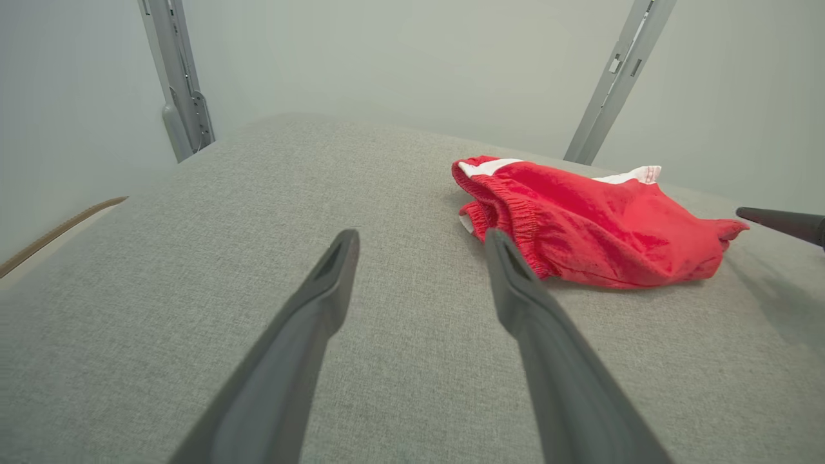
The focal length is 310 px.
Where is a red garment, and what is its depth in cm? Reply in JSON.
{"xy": [602, 234], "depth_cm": 23.5}
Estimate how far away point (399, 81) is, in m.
0.739
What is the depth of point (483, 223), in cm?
27.0
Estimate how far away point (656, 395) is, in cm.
20.3
